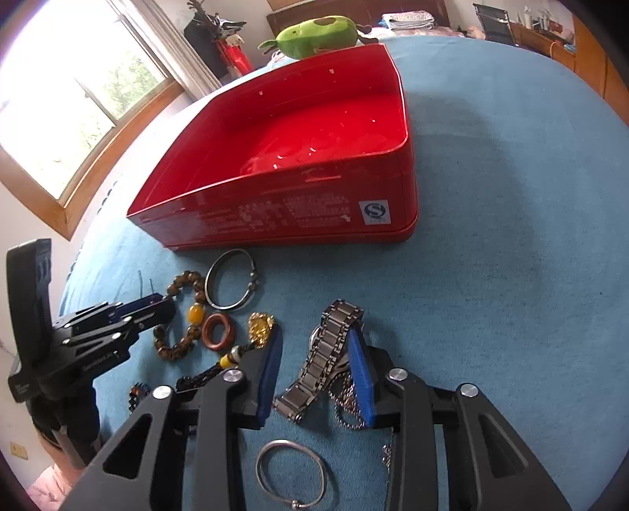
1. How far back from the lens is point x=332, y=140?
21.7 centimetres.
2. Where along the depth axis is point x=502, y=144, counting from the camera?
14.6 centimetres from the camera.
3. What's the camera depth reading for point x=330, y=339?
I'd say 12.1 centimetres.
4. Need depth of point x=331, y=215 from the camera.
13.4 centimetres from the camera.
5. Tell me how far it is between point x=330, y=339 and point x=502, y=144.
Best guess: 22.1 centimetres.
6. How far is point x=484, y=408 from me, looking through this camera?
5.1 centimetres.
